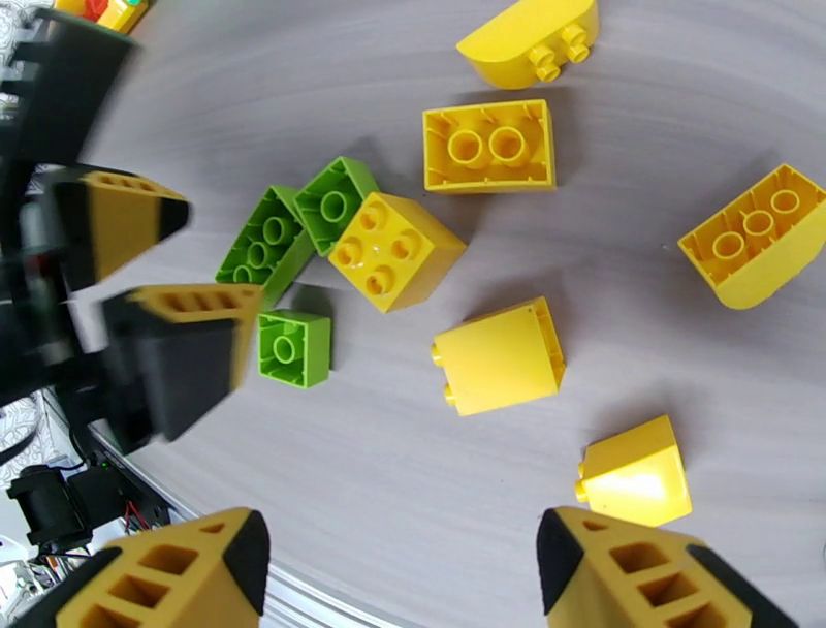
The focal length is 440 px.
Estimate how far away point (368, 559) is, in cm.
23.0
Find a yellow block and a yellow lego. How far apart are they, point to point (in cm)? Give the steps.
Yellow block: at (632, 474), depth ≈ 13.2 cm
Yellow lego: at (500, 360), depth ≈ 14.8 cm
Difference across the image ≈ 6.3 cm
Depth difference = 14.8 − 13.2 = 1.6 cm
Total distance = √(difference across the image² + depth difference²) = √(6.3² + 1.6²) = 6.5 cm
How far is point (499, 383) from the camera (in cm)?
14.9
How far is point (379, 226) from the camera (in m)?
0.15
